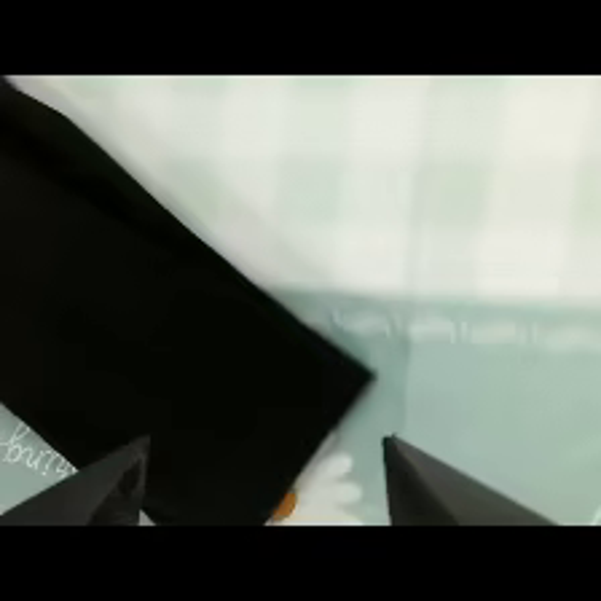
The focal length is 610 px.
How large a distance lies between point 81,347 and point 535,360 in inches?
10.29

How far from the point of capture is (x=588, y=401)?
307 millimetres

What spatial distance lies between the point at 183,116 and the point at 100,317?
5.26 inches

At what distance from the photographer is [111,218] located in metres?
0.377

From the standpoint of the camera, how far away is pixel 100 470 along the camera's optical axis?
163 mm

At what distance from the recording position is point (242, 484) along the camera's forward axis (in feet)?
1.225

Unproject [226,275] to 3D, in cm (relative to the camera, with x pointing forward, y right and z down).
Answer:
(36.6, -2.0, -3.5)

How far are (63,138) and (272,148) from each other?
13.3cm

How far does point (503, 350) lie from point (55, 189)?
0.915 ft

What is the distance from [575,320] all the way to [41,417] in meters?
0.318

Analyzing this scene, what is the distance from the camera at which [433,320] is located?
1.105ft

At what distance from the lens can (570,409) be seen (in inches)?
12.23

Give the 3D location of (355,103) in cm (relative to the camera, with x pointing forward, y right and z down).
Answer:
(33.6, 5.2, -12.6)

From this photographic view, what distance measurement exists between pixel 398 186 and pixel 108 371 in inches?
8.06

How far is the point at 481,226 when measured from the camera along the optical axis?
1.064 ft

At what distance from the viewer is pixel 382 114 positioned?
333 mm

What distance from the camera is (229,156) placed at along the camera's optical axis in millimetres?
369

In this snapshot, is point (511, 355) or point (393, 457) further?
point (511, 355)

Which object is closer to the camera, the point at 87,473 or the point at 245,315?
the point at 87,473

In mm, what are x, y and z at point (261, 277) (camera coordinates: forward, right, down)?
(374, 0, -34)
